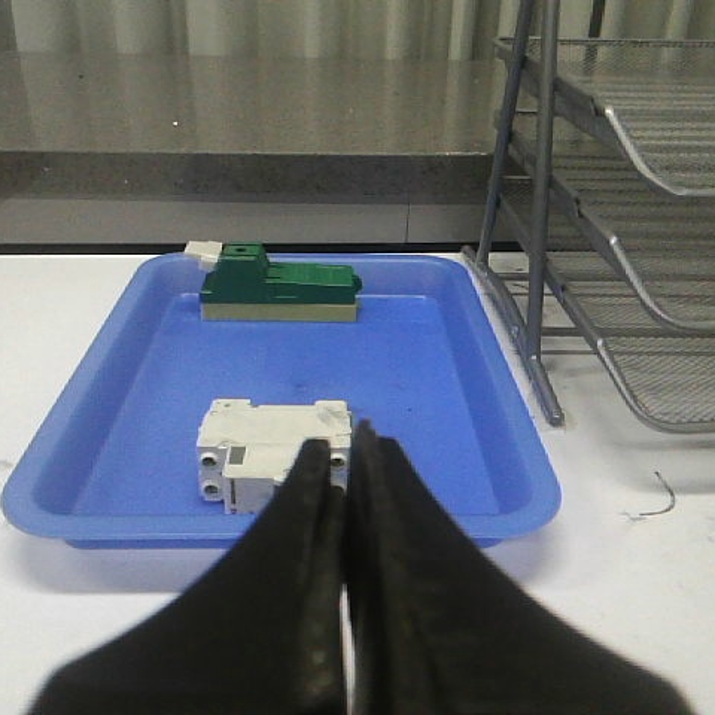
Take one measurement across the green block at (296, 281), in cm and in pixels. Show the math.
True size ≈ 11.8 cm
Endpoints: (205, 280), (361, 283)
Apparent size = √((361 − 205)² + (283 − 280)²) = 156 px
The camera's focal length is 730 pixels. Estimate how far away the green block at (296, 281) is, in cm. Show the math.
Depth = focal length × true size ÷ apparent size = 730 × 11.8 ÷ 156 = 55.2 cm
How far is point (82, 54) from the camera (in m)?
1.157
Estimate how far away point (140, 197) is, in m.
0.658
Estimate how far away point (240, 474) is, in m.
0.338
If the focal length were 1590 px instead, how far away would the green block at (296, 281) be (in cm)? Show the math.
Depth = focal length × true size ÷ apparent size = 1590 × 11.8 ÷ 156 = 120.3 cm
